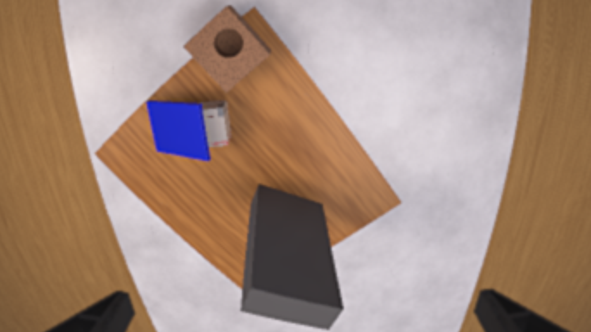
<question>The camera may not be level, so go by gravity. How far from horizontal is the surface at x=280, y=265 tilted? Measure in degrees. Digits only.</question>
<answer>90</answer>
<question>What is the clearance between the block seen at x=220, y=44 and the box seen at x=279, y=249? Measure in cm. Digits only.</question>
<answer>12.0</answer>
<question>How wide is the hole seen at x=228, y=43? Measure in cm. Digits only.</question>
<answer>2.8</answer>
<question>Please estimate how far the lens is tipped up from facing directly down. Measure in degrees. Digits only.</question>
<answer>26</answer>
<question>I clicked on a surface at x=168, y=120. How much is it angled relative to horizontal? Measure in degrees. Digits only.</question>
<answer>30</answer>
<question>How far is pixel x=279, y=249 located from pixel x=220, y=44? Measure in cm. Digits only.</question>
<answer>20.6</answer>
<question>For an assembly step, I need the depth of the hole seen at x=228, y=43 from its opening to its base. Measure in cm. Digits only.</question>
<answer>2.2</answer>
